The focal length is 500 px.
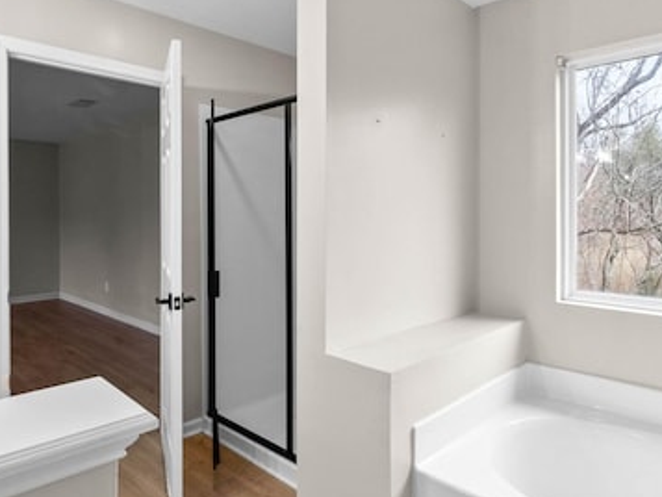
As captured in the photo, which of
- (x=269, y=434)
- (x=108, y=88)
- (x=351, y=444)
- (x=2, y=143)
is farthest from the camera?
(x=108, y=88)

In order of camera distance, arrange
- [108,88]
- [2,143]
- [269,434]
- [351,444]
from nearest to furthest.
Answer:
[351,444] → [2,143] → [269,434] → [108,88]

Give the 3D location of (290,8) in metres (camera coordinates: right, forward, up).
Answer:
(-0.21, 2.55, 1.27)

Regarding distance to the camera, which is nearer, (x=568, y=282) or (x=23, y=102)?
(x=568, y=282)

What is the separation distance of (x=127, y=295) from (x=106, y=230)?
0.93 m

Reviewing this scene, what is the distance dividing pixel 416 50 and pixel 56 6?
5.55ft

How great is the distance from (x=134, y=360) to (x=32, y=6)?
304 centimetres

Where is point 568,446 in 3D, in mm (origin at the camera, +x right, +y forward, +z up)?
(998, 2110, -816)

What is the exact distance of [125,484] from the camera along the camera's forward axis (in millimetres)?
2553

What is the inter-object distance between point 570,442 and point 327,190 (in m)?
1.46

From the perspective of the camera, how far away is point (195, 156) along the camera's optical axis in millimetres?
2944

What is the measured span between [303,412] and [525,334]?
1160 millimetres

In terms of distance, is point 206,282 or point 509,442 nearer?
point 509,442

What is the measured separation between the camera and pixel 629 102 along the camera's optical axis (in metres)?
2.16

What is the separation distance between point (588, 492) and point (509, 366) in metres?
0.56

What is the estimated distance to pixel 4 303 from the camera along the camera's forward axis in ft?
7.49

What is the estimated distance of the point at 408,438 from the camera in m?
1.80

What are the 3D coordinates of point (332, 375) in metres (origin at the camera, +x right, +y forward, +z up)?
(0.01, 1.88, -0.45)

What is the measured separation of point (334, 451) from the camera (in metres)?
1.92

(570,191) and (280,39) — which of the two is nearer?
(570,191)

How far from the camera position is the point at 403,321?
7.20 ft

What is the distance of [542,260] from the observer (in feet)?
7.76

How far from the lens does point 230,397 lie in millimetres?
2881
